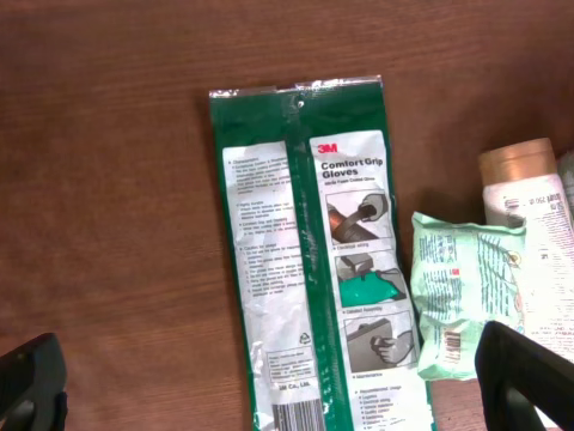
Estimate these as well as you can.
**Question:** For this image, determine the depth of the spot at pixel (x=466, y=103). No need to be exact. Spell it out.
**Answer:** Thirty-four centimetres.

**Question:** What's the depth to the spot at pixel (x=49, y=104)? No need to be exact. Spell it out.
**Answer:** Thirty-one centimetres.

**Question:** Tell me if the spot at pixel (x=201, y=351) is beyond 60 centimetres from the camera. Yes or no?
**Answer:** No.

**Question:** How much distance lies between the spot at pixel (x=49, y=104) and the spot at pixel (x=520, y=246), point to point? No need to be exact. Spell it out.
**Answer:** Thirty-eight centimetres.

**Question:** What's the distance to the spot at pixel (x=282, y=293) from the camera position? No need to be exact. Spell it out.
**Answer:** Thirty centimetres.

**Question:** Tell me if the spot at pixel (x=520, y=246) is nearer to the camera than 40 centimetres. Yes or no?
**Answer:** Yes.

